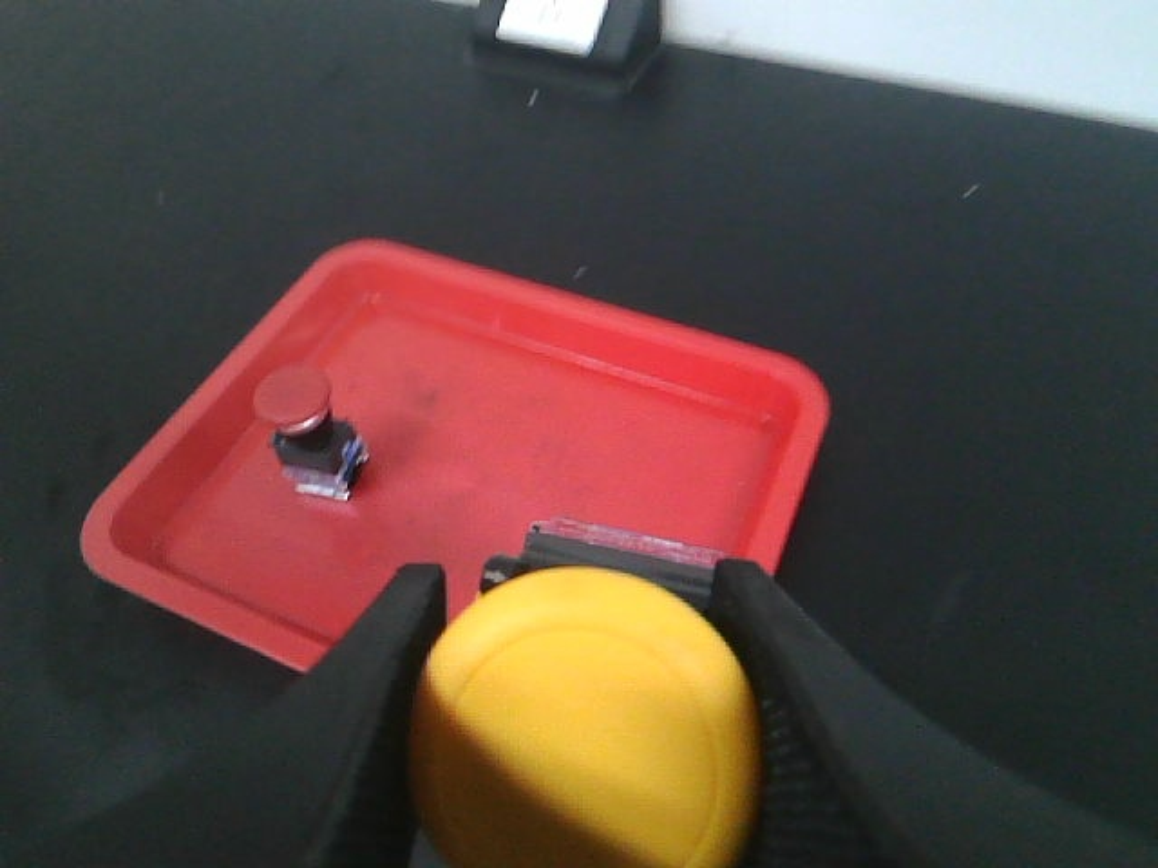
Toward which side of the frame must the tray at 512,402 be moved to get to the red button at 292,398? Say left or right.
Left.
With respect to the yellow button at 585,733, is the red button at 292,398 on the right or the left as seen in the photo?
Left.
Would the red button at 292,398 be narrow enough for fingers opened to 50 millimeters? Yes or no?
Yes.
